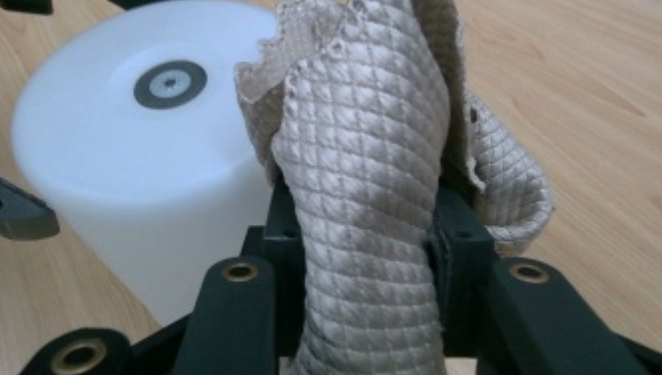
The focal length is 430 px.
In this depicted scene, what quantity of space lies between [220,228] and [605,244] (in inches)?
7.82

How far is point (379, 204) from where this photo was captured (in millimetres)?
72

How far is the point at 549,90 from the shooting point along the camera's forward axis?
0.275 metres

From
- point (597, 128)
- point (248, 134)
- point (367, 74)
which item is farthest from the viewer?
point (597, 128)

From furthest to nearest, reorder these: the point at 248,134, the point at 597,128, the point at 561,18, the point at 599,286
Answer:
the point at 561,18, the point at 597,128, the point at 599,286, the point at 248,134

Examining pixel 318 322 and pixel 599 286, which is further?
pixel 599 286

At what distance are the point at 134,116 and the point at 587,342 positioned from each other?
0.340ft

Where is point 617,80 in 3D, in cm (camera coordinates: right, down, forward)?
(18.3, -6.9, 27.9)

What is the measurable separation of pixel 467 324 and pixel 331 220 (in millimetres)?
31

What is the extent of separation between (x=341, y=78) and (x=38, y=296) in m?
0.211

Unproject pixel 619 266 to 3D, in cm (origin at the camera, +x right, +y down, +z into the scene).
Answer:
(13.5, 3.7, 20.6)

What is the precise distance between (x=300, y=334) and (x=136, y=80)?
8.1cm

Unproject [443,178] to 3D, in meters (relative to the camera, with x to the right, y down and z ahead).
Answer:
(0.025, -0.002, 0.097)

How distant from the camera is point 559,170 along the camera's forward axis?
0.785 ft

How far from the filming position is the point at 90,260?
217 mm

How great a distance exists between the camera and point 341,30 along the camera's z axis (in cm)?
7.1

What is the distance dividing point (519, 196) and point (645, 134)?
0.694 ft

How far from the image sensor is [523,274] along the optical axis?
0.237 feet

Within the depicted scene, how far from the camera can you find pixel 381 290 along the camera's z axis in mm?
72

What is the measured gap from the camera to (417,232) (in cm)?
7.8

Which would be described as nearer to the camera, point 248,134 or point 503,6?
point 248,134

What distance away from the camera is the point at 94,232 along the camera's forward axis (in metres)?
0.102
